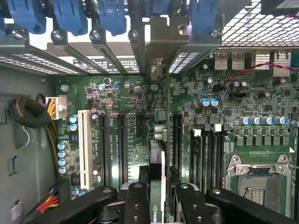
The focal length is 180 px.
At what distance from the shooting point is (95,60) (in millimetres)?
140

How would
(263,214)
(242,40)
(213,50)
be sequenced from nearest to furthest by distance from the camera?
1. (263,214)
2. (213,50)
3. (242,40)

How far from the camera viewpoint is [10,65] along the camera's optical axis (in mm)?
137

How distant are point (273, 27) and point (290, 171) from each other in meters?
0.173

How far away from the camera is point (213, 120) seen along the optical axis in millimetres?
206

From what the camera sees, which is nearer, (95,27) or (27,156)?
(95,27)

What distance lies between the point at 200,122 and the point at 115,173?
0.113 metres

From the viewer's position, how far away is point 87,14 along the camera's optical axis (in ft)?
0.294

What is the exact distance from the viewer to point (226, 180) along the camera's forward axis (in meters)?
0.211

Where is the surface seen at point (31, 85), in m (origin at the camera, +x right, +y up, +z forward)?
(-0.112, 0.027, 0.173)

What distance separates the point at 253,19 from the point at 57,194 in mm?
227

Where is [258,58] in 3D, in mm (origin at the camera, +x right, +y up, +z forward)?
(106, 54, 175)

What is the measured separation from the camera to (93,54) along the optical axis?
120 mm

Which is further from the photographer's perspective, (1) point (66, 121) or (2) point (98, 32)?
(1) point (66, 121)

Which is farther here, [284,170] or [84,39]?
[284,170]

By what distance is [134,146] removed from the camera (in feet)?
0.687

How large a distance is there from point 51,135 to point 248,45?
0.217 metres

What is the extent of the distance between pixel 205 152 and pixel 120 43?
158 millimetres

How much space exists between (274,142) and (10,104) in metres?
0.259

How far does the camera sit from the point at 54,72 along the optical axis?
18.1 centimetres

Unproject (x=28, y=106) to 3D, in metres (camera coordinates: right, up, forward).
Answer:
(-0.104, 0.007, 0.156)

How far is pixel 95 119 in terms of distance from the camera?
19.9 cm

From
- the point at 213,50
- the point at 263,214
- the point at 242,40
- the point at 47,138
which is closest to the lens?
the point at 263,214
